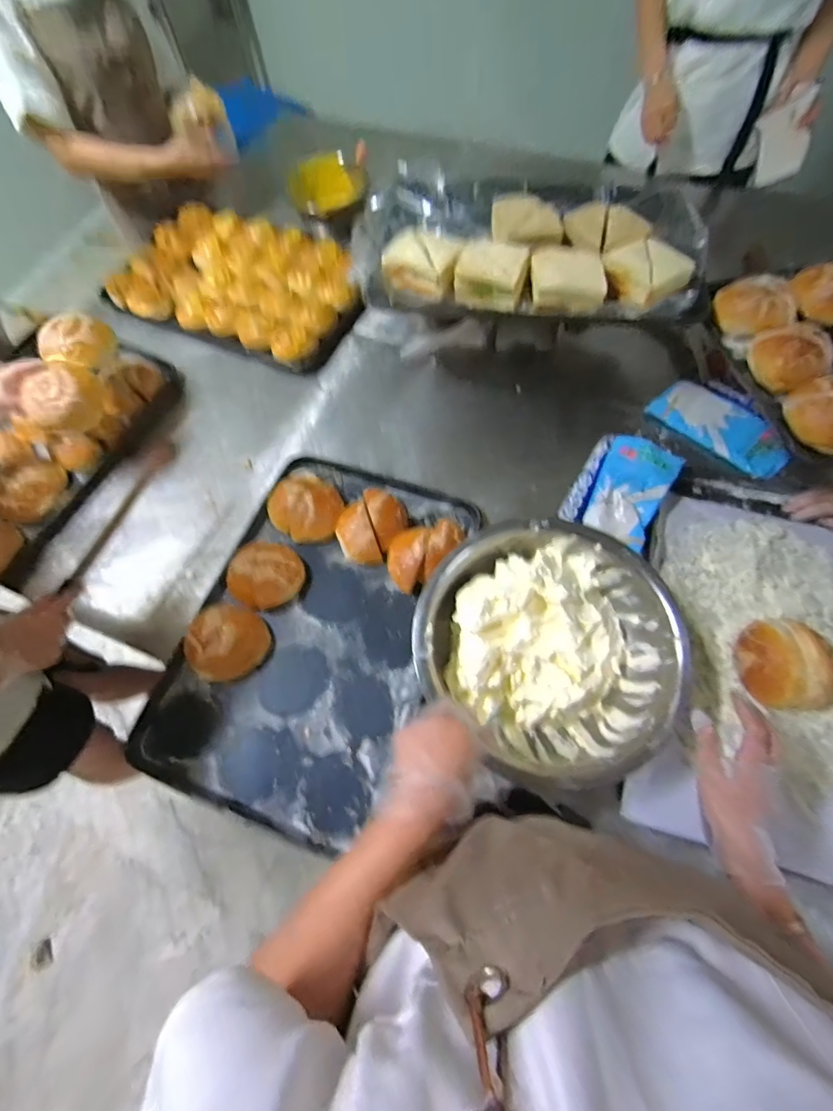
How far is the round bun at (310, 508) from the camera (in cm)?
82.8
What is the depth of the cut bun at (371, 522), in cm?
81.2
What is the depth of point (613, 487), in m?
0.765
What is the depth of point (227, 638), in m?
0.699
